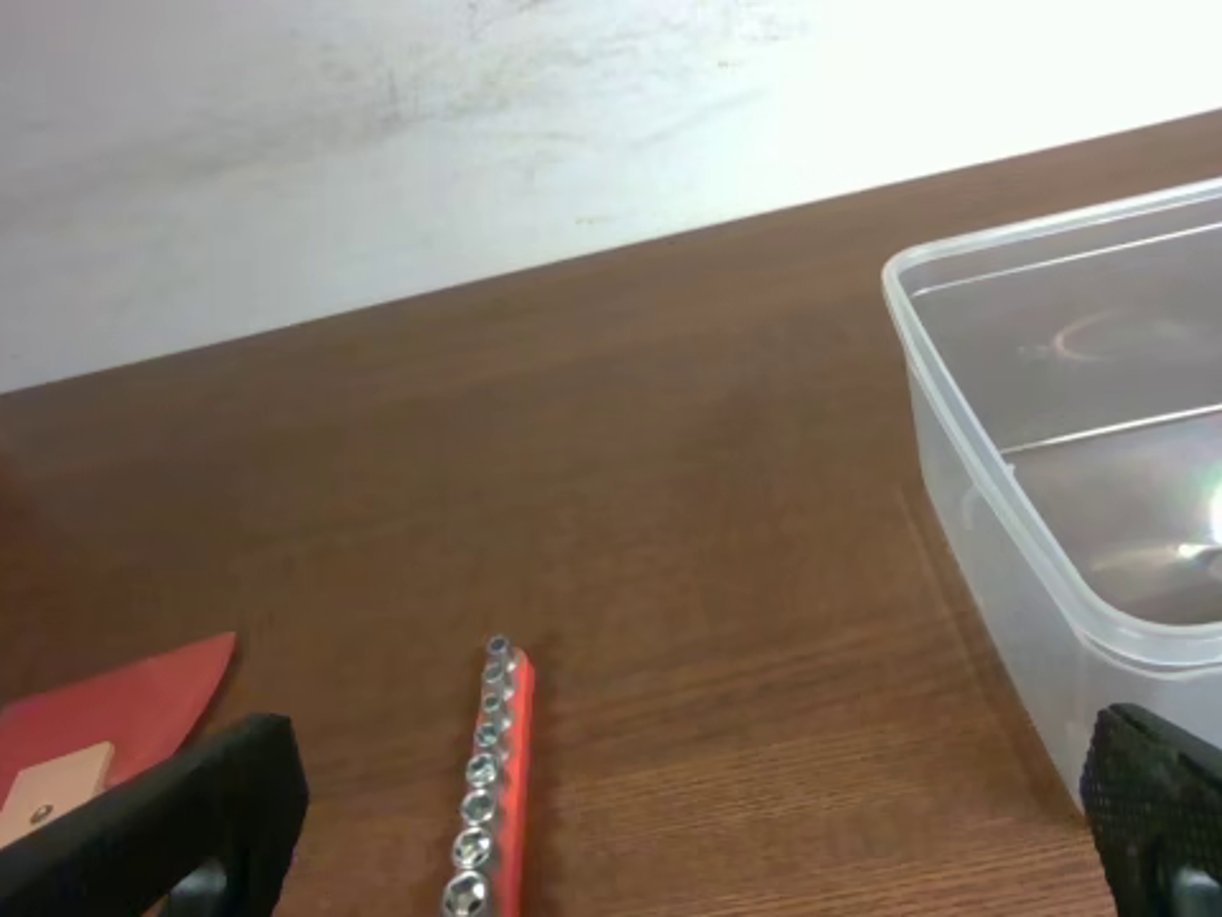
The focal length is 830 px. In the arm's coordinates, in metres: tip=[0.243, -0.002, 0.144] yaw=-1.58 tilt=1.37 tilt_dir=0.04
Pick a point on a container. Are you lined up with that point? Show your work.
Container: at (1210, 355)
Going straight down, the gripper lands: below the image
Gap right in the image ≈ 0.181 m
Gap up in the image ≈ 0.231 m
Image right, in the arm's axes = (cos(yaw), sin(yaw)) = (cos(-1.58), sin(-1.58)) = (-0.009, -1.000)
Image up, in the arm's axes = (-sin(yaw), cos(yaw)) = (1.000, -0.009)
Move = gap right × image right + gap up × image up = 0.181 × (-0.009, -1.000) + 0.231 × (1.000, -0.009) = (0.229, -0.183) m
Target = tip + move = (0.243, -0.002) + (0.229, -0.183) = (0.472, -0.185) m
Length of the move = √(0.229² + (-0.183)²) = 0.293 m
Lined up (within 0.02 m)? 0.293 ≥ 0.02, so no
